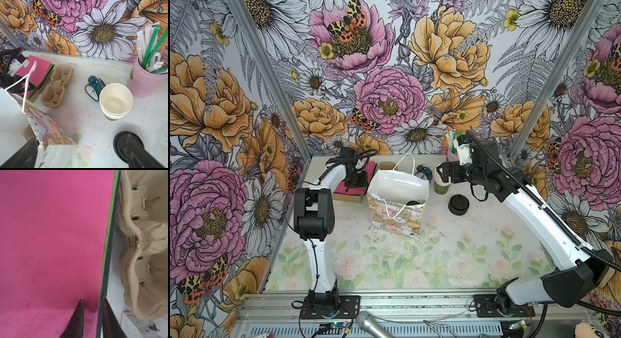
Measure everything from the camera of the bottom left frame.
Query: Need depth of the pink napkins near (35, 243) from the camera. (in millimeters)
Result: 89 mm
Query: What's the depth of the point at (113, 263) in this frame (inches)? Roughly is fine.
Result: 7 in
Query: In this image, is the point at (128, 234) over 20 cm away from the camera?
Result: Nope
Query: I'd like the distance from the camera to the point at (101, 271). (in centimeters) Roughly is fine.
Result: 10 cm
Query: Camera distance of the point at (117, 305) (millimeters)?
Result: 182 mm
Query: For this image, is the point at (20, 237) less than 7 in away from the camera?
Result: Yep
